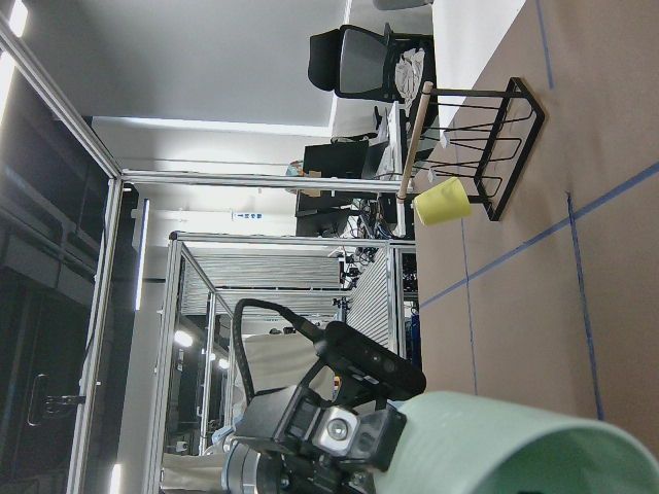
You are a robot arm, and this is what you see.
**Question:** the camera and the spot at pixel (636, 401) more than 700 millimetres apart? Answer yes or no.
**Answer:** No.

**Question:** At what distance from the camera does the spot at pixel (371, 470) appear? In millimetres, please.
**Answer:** ~234 millimetres.

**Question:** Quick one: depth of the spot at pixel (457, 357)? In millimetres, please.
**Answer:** ~1088 millimetres.

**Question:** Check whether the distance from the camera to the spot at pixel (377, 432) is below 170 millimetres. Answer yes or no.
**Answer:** No.

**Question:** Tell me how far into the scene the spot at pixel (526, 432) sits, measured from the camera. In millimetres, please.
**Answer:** ~186 millimetres.

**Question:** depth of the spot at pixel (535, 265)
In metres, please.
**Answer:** ~0.750 metres.

